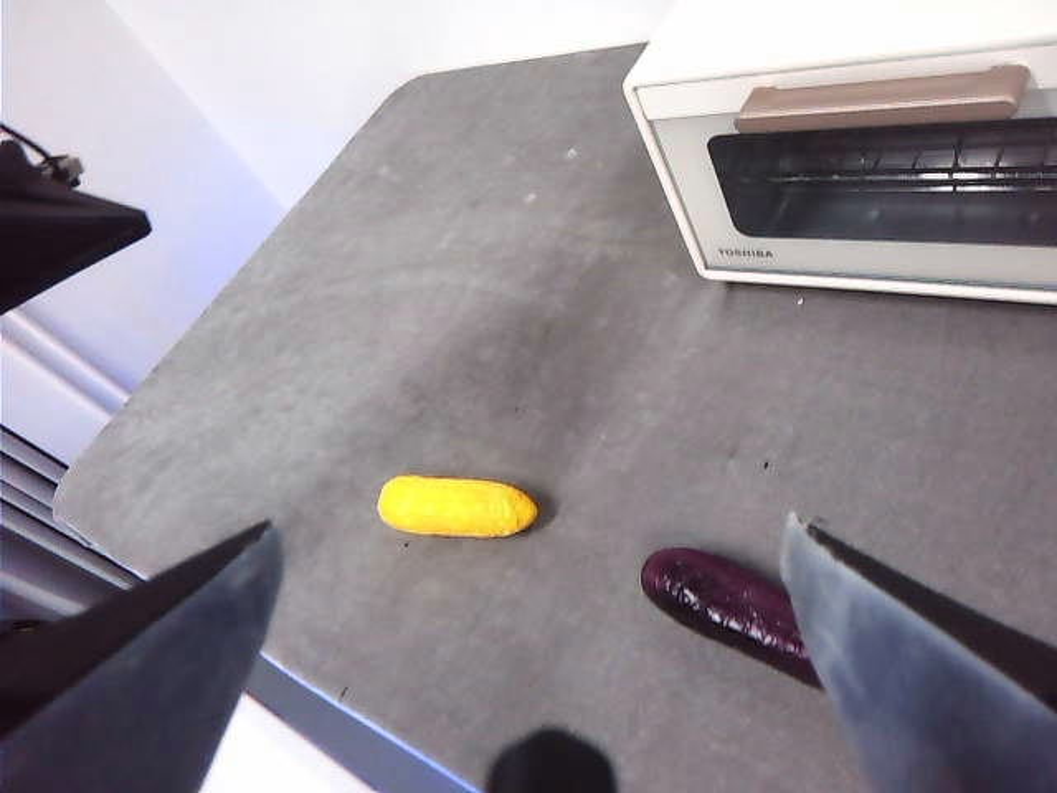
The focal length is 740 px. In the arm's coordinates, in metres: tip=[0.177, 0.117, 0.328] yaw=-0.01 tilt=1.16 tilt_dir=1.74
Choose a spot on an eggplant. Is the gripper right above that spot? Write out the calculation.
Eggplant: pixel (706, 590)
Going straight down, the gripper lands: below the picture
Offset right in the picture ≈ -0.012 m
Offset up in the picture ≈ 0.132 m
Picture right, in the arm's axes = (cos(yaw), sin(yaw)) = (cos(-0.01), sin(-0.01)) = (1.000, -0.010)
Picture up, in the arm's axes = (-sin(yaw), cos(yaw)) = (0.010, 1.000)
Move = offset right × picture right + offset up × picture up = -0.012 × (1.000, -0.010) + 0.132 × (0.010, 1.000) = (-0.011, 0.132) m
Goal = tip + move = (0.177, 0.117) + (-0.011, 0.132) = (0.166, 0.249) m
Length of the move = √((-0.011)² + 0.132²) = 0.132 m
Lined up (within 0.02 m)? 0.132 ≥ 0.02, so no
